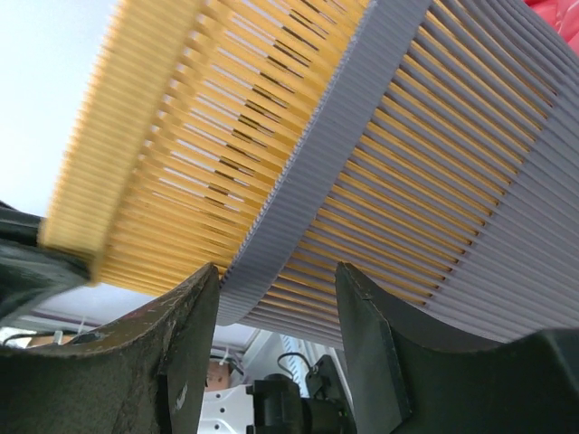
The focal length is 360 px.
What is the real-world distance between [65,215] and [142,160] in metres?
0.04

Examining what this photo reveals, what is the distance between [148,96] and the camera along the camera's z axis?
11.8cm

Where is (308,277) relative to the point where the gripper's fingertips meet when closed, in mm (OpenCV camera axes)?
(12, 6, 11)

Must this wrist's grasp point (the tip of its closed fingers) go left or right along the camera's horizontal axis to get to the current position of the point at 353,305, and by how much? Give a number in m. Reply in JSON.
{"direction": "right", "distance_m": 0.024}

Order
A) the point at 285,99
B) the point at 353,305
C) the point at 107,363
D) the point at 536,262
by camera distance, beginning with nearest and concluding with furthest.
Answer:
the point at 107,363 < the point at 353,305 < the point at 285,99 < the point at 536,262

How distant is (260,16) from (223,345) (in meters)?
0.81

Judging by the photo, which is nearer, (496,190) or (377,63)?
(377,63)

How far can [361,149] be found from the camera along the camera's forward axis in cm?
14.3

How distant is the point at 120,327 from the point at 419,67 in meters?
0.14

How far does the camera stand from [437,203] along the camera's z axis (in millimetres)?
164

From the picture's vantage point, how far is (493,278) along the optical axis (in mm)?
183

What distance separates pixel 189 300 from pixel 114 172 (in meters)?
0.06

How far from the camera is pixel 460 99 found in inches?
5.85

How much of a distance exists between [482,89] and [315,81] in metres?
0.07

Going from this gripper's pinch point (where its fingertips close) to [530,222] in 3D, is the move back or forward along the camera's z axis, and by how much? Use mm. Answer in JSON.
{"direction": "forward", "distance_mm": 28}

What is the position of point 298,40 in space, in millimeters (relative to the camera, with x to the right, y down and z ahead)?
(3, -64, 125)

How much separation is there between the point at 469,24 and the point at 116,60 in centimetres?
13.0

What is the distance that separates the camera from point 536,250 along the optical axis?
183 millimetres

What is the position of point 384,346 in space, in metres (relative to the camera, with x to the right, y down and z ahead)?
(0.021, 0.028, 0.079)

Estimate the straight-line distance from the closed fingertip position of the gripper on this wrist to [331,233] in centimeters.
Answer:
2.7

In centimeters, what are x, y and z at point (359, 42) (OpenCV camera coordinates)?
(2.3, -5.9, 11.7)

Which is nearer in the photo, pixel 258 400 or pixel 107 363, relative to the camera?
pixel 107 363

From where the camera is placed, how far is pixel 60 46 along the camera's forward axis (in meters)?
0.44

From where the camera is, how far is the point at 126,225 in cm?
13.7

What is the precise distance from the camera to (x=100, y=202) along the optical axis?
128 millimetres

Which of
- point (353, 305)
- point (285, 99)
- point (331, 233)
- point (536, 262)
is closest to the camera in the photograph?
point (353, 305)

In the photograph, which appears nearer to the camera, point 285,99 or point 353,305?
point 353,305
